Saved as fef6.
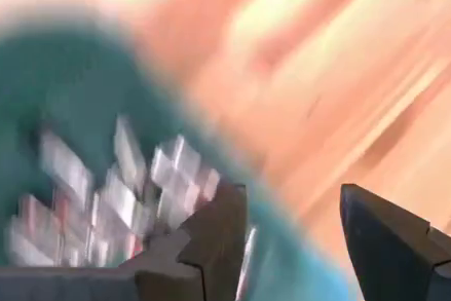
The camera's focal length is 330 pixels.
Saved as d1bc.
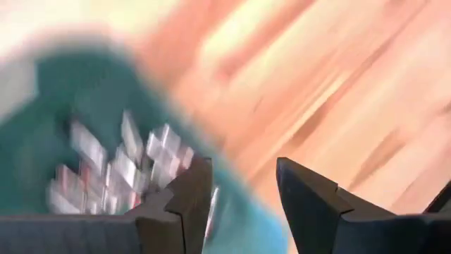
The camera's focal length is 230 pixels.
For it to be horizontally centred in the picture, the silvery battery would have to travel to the right.
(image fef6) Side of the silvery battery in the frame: left.
